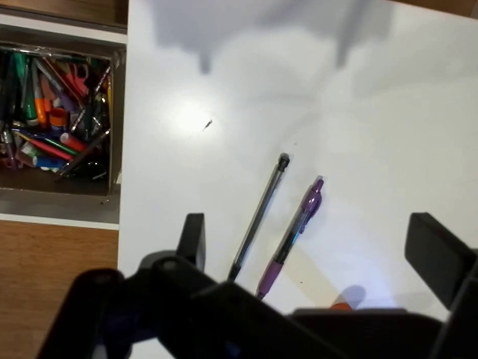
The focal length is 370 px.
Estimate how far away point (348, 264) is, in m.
0.37
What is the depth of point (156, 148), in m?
0.30
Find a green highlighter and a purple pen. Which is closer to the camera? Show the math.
Green highlighter: at (22, 60), depth ~ 57.9 cm
Purple pen: at (311, 201), depth ~ 32.1 cm
Compare the depths: 32.1 < 57.9
Closer: purple pen
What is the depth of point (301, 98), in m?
0.29
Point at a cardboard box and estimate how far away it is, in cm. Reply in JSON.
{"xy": [27, 180], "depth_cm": 64.7}
